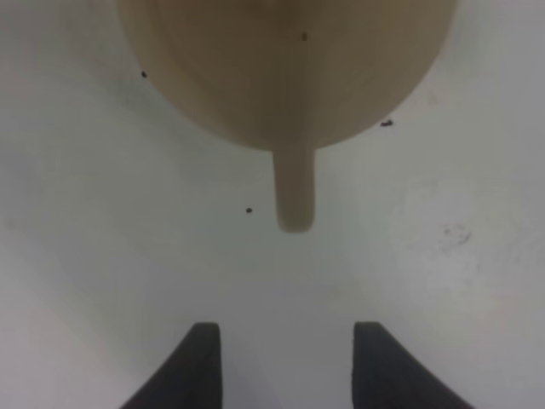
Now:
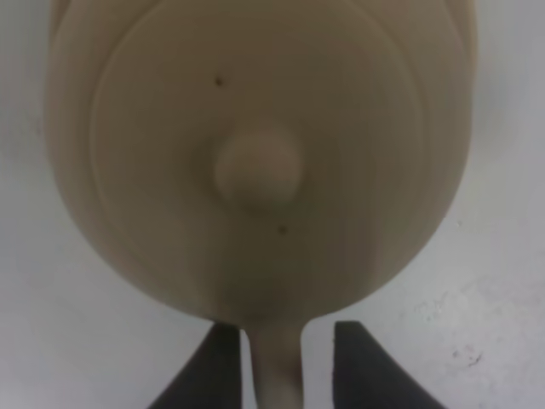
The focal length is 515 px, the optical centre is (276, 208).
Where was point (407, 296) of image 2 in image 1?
[407, 174]
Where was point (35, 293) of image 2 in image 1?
[82, 159]
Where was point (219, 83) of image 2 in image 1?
out of view
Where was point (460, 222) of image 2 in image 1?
[458, 105]
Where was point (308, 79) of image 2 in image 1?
out of view
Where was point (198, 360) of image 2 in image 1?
on the gripper
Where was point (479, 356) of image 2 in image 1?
[469, 234]
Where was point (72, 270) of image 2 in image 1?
[116, 138]
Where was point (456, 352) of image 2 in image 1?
[448, 229]
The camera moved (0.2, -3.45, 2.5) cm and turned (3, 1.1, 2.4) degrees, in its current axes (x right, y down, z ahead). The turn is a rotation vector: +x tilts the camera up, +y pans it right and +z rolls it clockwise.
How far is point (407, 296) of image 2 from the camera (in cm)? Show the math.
In image 1: (407, 174)
Lens distortion: small
Without the rotation = (407, 174) rotated by (-3, -1.1, -2.4) degrees = (395, 196)
Disparity in y = 196 − 296 = -100 px
Pixels from centre = 196 − 208 = -12 px
Depth = (focal length × move down − pixels from centre × move ahead) / disparity = (515 × (-3.45) − (-12) × 2.5) / (-100) = (-1776.75 − (-30)) / (-100) = -1746.75 / (-100) = 17.5 cm
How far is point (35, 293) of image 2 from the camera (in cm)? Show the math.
In image 1: (82, 159)
Lens distortion: small
Without the rotation = (82, 159) rotated by (-3, -1.1, -2.4) degrees = (70, 194)
Disparity in y = 194 − 293 = -99 px
Pixels from centre = 194 − 208 = -14 px
Depth = (focal length × move down − pixels from centre × move ahead) / disparity = (515 × (-3.45) − (-14) × 2.5) / (-99) = (-1776.75 − (-35)) / (-99) = -1741.75 / (-99) = 17.6 cm
